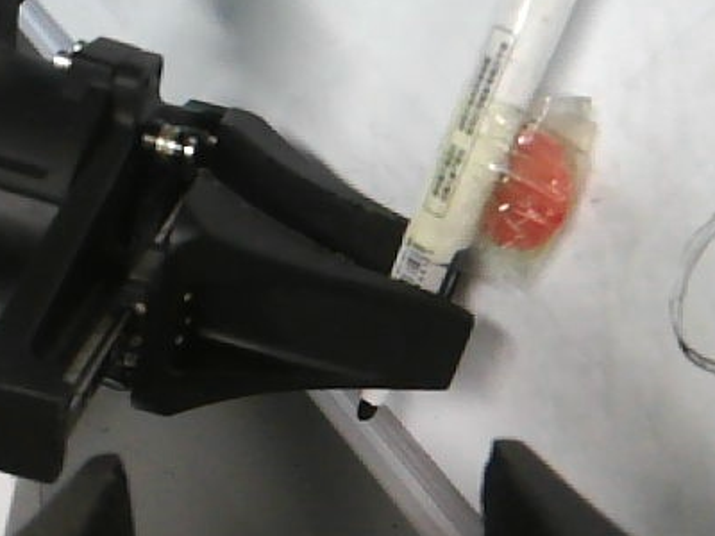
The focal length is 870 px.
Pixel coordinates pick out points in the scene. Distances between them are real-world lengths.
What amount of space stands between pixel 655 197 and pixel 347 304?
7.1cm

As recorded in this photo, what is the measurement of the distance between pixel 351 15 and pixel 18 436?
6.27 inches

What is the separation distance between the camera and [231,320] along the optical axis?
0.619 feet

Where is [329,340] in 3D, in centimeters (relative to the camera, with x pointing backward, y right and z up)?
(-19.3, -0.6, -1.6)

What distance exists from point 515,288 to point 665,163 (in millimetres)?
51

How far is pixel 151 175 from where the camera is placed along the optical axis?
193 mm

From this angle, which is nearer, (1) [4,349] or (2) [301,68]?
(1) [4,349]

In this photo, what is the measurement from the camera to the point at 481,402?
0.242 metres

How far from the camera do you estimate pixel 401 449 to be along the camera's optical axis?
10.54 inches

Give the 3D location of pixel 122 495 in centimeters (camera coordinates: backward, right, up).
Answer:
(-10.8, -2.9, -2.9)

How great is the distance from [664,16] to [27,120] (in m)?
0.136

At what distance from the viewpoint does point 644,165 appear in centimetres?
19.7

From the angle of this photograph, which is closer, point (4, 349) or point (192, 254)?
point (4, 349)

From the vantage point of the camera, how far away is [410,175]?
0.249m

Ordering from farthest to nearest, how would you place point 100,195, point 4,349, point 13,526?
1. point 13,526
2. point 100,195
3. point 4,349

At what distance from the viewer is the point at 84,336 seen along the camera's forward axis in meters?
0.165

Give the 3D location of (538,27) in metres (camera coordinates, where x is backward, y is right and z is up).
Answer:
(-0.194, 0.039, 0.052)

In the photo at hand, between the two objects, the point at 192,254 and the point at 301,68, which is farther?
the point at 301,68

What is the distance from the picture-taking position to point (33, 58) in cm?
19.6

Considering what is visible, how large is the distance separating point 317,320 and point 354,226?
0.147 ft

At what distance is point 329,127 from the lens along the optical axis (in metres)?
0.272

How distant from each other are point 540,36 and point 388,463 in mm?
137

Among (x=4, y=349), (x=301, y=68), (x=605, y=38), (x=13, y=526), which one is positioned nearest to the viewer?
(x=4, y=349)
